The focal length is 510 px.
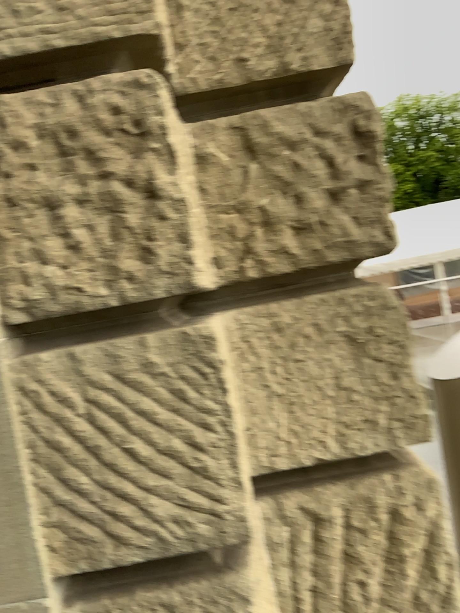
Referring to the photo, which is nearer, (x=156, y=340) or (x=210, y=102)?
(x=156, y=340)

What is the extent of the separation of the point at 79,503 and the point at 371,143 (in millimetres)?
1102

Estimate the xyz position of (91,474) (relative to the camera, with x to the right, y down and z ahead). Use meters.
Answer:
(-0.27, 0.33, 1.01)

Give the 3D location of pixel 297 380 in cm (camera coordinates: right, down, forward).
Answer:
(18, 20, 137)

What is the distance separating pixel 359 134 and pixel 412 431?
0.80m

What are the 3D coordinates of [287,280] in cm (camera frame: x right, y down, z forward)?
(16, -7, 144)

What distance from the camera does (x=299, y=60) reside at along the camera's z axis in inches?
52.0

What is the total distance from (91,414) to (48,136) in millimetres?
545

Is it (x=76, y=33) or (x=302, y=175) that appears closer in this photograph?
(x=76, y=33)

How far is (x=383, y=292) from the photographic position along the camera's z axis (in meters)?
1.38

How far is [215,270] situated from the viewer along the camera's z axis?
1.25 meters

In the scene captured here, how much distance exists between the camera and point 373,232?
1.33 m

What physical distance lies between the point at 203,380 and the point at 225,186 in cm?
58

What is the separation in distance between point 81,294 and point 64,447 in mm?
303

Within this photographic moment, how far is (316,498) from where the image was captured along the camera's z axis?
137 cm

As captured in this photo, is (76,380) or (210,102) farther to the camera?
(210,102)

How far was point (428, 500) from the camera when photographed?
136 cm

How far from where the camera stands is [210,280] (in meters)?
1.15

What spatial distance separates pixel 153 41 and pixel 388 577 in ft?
4.69

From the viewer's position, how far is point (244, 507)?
102 cm

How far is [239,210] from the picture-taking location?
1.35 metres
